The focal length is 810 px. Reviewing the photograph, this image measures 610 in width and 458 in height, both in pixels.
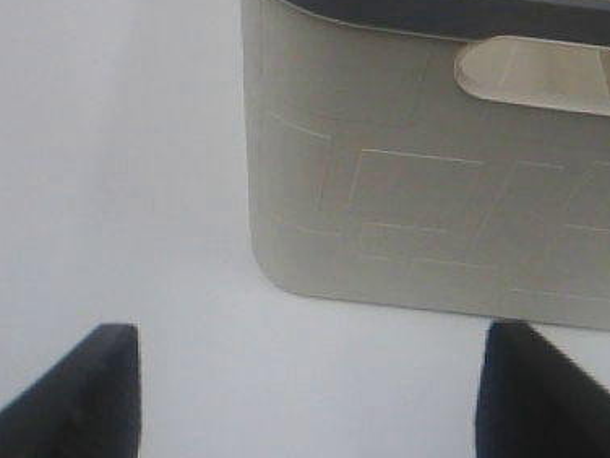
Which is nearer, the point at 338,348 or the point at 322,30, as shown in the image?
the point at 322,30

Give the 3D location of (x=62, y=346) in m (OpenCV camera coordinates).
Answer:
(-0.114, 0.055, 0.388)

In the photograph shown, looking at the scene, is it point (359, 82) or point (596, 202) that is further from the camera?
point (596, 202)

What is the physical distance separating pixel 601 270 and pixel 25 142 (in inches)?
12.21

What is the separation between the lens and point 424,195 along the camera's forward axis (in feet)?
1.065

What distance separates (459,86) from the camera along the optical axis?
26.9 cm

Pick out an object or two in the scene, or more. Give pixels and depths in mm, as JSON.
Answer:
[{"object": "beige bin", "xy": [521, 182], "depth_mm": 312}]

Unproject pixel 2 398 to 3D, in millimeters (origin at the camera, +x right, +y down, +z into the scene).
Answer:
(-134, 75, 370)

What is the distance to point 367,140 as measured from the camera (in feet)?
0.978

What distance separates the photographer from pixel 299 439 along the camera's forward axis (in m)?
0.375

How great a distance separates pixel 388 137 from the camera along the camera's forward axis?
11.62 inches

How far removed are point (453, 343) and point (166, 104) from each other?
217 mm

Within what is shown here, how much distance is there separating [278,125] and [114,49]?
0.784 ft

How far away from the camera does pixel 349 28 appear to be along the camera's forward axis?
254 millimetres

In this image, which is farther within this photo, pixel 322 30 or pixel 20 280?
pixel 20 280

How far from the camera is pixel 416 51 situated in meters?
0.257

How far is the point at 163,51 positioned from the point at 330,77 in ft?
0.859

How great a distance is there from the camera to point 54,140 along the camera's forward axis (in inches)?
18.04
